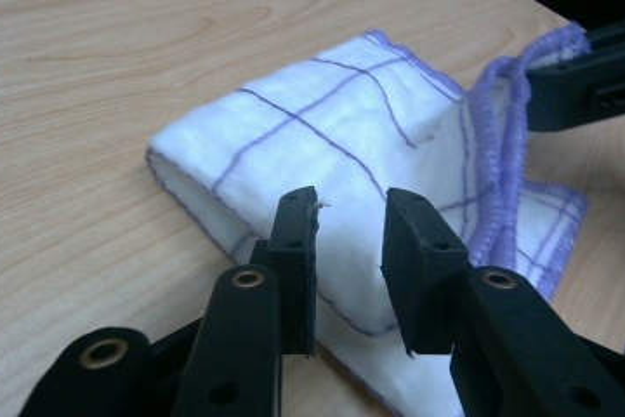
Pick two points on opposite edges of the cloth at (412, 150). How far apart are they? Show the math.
Physical size ~ 14.3 cm
Edges: (316, 58), (554, 286)
Size in the image = sqrt((554 - 316)**2 + (286 - 58)**2) = 330 px
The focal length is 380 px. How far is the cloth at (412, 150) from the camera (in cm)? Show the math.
Distance from the camera = focal length * physical size / size in the image = 380 * 14.3 / 330 = 16.5 cm
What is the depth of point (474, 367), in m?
0.066
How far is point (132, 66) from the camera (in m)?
0.186
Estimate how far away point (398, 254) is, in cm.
8.7
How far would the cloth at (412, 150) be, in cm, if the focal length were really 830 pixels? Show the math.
Distance from the camera = focal length * physical size / size in the image = 830 * 14.3 / 330 = 36.0 cm
